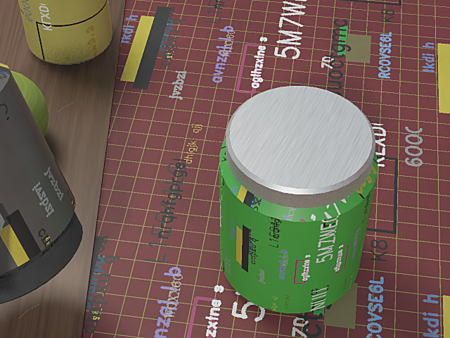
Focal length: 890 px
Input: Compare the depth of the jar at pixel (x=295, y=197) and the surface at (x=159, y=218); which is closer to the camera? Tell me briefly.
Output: It looks like the jar at pixel (x=295, y=197) is nearer.
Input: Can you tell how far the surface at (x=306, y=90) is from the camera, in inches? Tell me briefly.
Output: The surface at (x=306, y=90) sits about 19.6 inches away.
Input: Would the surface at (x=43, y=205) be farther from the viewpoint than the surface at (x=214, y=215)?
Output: no
